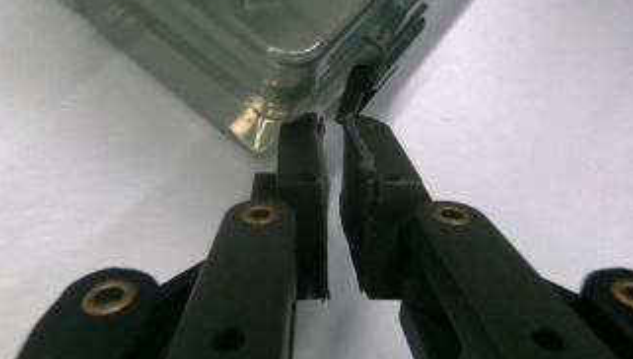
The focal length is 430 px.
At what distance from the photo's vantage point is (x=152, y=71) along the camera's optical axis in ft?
0.39

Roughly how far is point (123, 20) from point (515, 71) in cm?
12.6

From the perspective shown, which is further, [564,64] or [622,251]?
[564,64]

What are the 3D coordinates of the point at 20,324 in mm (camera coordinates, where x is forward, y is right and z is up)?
(93, -66, -32)

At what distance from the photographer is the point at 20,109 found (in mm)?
109

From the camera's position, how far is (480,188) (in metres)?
0.13

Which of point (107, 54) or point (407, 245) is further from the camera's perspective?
point (107, 54)

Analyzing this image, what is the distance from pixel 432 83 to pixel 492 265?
91mm

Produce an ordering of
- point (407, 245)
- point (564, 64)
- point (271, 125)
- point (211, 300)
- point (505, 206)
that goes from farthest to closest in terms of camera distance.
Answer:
1. point (564, 64)
2. point (505, 206)
3. point (271, 125)
4. point (407, 245)
5. point (211, 300)

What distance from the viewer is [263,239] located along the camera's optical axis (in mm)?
67

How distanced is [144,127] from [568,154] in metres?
0.13

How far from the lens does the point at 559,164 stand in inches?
5.51

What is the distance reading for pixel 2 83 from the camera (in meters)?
0.11

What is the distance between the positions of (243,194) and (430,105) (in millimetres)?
66

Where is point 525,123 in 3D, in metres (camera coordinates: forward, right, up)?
(0.143, 0.069, 0.018)

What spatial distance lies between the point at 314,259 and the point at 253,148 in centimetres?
4.3

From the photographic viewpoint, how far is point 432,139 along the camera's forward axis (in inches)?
5.22

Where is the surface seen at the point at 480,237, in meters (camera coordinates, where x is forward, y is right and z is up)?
(0.067, 0.025, -0.009)

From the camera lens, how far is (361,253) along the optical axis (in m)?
0.08

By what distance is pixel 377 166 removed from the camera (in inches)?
3.17

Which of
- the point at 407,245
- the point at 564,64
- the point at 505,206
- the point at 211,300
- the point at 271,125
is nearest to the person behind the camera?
the point at 211,300

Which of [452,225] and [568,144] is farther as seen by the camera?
[568,144]

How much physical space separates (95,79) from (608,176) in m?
0.16
